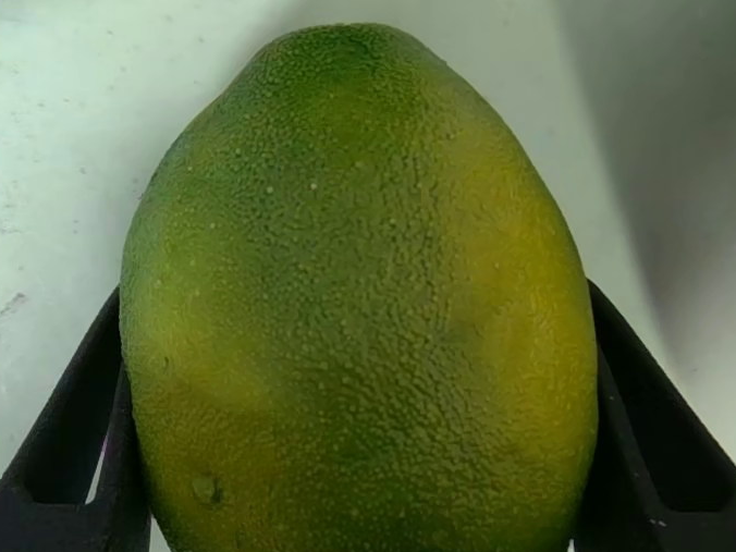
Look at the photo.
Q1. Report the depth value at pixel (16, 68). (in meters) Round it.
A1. Its depth is about 0.12 m.

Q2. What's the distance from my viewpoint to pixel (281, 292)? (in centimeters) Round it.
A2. Approximately 8 cm.

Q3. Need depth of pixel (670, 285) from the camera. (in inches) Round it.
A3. I'd estimate 6 in.

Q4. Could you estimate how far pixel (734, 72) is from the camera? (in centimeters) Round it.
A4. The camera is 15 cm from pixel (734, 72).

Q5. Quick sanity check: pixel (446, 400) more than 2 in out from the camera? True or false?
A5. True.

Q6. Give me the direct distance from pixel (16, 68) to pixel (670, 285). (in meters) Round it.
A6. 0.13 m or so.

